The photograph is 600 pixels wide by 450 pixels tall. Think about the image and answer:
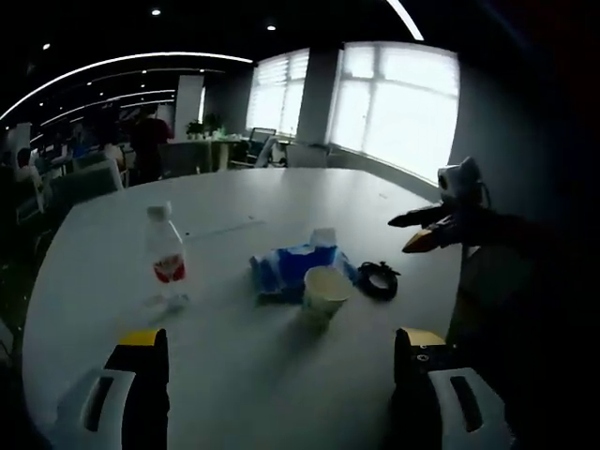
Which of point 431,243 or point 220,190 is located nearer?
point 431,243

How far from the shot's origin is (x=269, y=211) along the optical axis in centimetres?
61.2

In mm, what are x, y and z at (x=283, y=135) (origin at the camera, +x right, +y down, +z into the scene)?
(-175, -1938, 3448)

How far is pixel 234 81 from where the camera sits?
154.61 inches

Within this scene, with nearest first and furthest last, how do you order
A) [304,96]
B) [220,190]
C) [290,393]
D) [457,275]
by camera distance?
[290,393] < [457,275] < [220,190] < [304,96]

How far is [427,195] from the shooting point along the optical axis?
1816 millimetres

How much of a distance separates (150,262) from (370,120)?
279.0cm

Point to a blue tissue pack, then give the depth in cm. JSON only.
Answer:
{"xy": [290, 266], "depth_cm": 36.6}

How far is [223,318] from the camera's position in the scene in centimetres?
29.0

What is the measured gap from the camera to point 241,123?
422.3 cm

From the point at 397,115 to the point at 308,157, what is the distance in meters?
1.435

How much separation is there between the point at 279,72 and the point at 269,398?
178.89 inches

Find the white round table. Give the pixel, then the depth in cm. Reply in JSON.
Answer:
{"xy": [280, 191], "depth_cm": 76.2}

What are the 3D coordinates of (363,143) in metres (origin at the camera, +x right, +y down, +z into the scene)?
(0.970, -1.277, 2.394)

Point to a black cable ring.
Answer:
(378, 279)

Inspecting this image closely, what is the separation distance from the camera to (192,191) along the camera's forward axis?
0.693m

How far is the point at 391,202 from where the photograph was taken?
0.837 metres

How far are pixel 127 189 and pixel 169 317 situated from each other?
31.83 inches

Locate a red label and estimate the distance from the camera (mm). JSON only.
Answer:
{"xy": [170, 273], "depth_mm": 252}

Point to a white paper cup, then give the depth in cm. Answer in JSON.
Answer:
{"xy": [325, 292], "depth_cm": 29.3}

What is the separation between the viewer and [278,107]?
3326mm

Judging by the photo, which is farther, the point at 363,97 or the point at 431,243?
the point at 363,97
